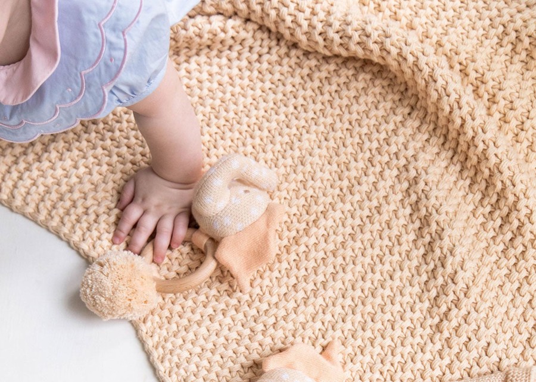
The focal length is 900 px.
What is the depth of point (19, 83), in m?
0.534
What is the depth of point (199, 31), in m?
0.662
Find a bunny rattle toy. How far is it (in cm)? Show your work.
Pixel: (218, 236)
Edges: (91, 309), (275, 184)
Span in pixels = √((275 - 91)² + (309 - 184)²) = 222 px
True span ≈ 15.1 cm
Depth = focal length × true span / span in pixels = 900 × 15.1 / 222 = 61.2 cm
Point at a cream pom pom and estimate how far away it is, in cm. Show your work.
Pixel: (119, 286)
Edges: (80, 285), (155, 287)
Span in pixels = √((155 - 80)² + (287 - 285)²) = 75 px
True span ≈ 5.0 cm
Depth = focal length × true span / span in pixels = 900 × 5.0 / 75 = 60.0 cm
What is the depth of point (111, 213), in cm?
64.0
